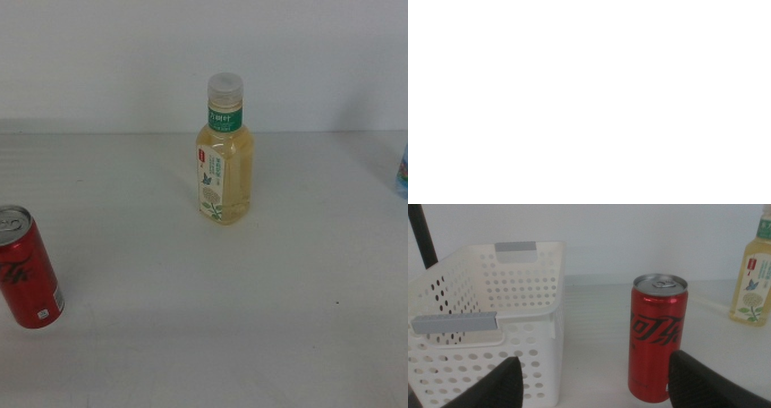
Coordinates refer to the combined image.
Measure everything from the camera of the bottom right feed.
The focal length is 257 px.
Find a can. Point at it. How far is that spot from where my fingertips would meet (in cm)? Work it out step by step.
Where the fingertips would meet: at (597, 372), depth ≈ 11.9 cm
Can: at (657, 338), depth ≈ 25.4 cm
Ahead = object depth − fingertip depth = 25.4 − 11.9 = 13.5 cm
Right of the fingertips ≈ 6.4 cm
Down from the fingertips ≈ 0.1 cm
Distance = √(ahead² + right² + down²) = √(13.5² + 6.4² + 0.1²) = 14.9 cm
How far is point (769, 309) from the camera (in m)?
0.44
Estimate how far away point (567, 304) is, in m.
0.55
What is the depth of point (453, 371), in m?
0.25
